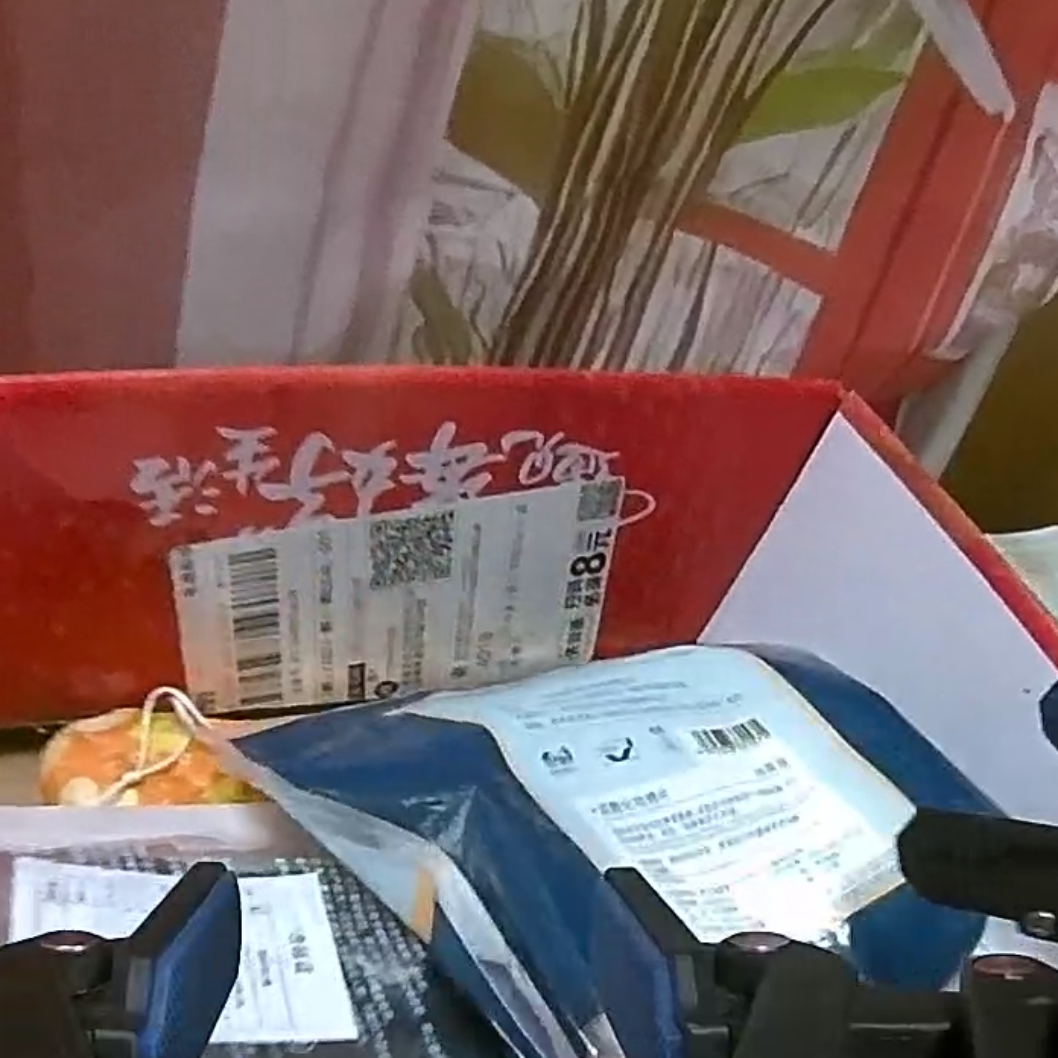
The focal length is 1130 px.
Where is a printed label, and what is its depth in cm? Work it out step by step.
Location: (459, 592)
Edges: (179, 632), (608, 571)
Apparent span = sqrt((608 - 179)**2 + (632 - 571)**2) = 433 px
True span ~ 12.9 cm
Depth = focal length * true span / apparent span = 1130 * 12.9 / 433 = 33.7 cm
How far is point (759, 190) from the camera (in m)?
0.447
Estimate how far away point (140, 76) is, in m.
0.353
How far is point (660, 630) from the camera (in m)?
0.370
